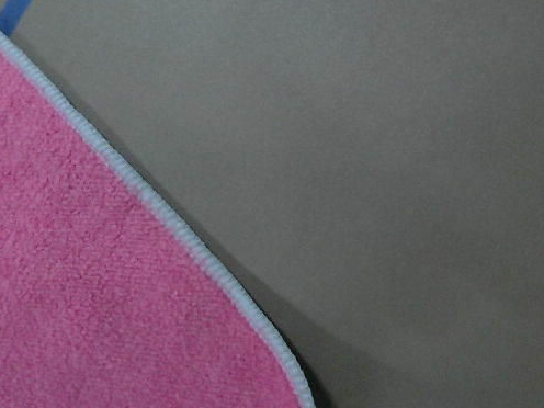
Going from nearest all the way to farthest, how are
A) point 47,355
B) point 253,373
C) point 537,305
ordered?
point 537,305 → point 253,373 → point 47,355

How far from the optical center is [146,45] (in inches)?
7.28

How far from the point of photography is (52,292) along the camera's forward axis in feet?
0.645

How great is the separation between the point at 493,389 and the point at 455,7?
11.8cm

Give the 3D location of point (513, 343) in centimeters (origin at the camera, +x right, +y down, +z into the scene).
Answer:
(7.3, 4.2, 15.3)

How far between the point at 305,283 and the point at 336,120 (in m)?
0.055

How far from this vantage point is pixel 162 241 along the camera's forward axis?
183 mm

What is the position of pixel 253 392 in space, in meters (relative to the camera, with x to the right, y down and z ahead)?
(-0.006, 0.063, 0.173)

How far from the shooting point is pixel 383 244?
0.535 ft

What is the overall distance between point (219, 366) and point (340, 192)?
7.3cm

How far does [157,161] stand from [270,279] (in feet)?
0.195

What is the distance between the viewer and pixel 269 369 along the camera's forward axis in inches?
6.74

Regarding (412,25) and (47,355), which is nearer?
(412,25)

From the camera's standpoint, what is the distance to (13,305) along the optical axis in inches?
7.95

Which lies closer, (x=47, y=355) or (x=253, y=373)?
(x=253, y=373)

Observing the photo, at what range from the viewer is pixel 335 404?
16.9 cm

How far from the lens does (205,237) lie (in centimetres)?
18.0

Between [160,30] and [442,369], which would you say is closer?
[442,369]

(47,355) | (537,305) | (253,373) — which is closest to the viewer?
(537,305)

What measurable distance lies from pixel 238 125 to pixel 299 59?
3.1cm

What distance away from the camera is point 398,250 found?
16.2cm

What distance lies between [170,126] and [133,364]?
8.8 centimetres

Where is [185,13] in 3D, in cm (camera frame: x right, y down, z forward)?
(-3.1, -6.9, 18.0)
